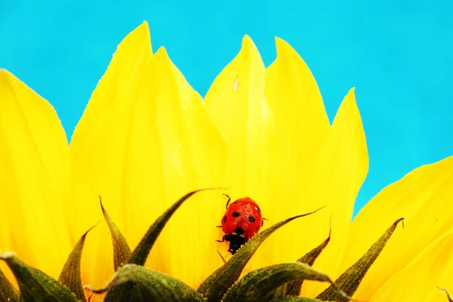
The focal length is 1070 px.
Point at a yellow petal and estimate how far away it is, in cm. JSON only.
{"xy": [147, 162], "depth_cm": 14.8}
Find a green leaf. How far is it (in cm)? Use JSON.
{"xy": [156, 231], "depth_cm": 12.8}
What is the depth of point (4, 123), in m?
0.15
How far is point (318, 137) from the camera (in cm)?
15.6
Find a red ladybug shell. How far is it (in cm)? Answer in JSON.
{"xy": [242, 218], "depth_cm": 14.7}
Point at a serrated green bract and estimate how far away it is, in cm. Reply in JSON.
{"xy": [116, 241], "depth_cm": 13.4}
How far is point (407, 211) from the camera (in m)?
0.16
